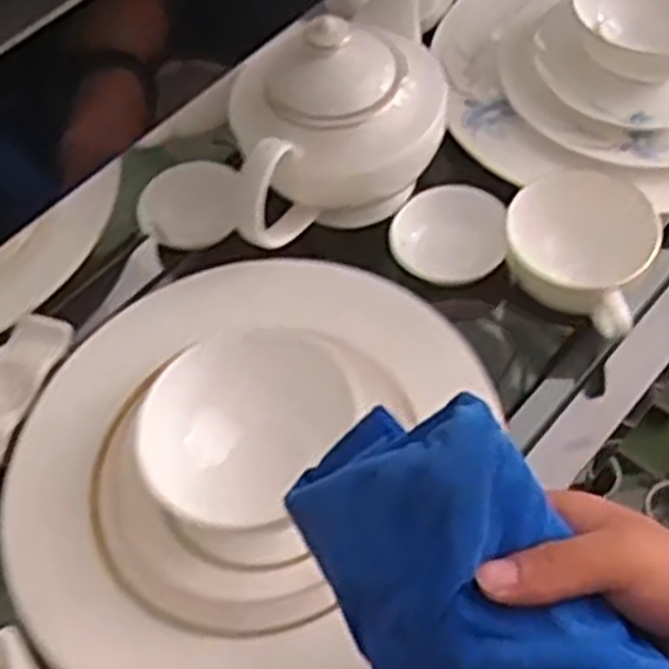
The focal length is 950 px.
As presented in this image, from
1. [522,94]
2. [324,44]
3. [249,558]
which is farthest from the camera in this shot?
[522,94]

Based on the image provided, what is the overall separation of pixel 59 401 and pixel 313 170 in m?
0.20

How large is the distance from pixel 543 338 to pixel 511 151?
0.20m

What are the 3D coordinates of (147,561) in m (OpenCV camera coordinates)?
(-0.094, 0.116, 0.505)

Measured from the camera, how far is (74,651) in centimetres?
48.7

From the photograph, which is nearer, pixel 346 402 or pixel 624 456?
pixel 346 402

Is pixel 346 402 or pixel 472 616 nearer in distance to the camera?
pixel 472 616

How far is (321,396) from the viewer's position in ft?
1.64

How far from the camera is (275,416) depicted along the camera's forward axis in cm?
49.7

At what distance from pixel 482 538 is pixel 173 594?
0.20 meters

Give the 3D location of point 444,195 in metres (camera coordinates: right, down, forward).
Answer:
(0.070, -0.088, 0.596)

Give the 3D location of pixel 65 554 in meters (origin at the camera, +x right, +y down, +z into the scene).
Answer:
(-0.137, 0.113, 0.514)

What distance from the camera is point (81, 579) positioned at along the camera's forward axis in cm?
50.6

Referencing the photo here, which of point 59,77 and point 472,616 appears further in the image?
point 59,77

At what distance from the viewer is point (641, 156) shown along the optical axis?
595 mm

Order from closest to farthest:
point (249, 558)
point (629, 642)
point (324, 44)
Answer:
point (629, 642) → point (249, 558) → point (324, 44)

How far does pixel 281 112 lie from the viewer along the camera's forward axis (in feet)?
1.84

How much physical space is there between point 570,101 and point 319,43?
0.18m

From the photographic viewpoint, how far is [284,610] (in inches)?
18.61

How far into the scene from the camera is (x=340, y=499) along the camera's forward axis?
368 mm

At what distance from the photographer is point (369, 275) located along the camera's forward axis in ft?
1.86

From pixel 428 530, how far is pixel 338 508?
0.04 m
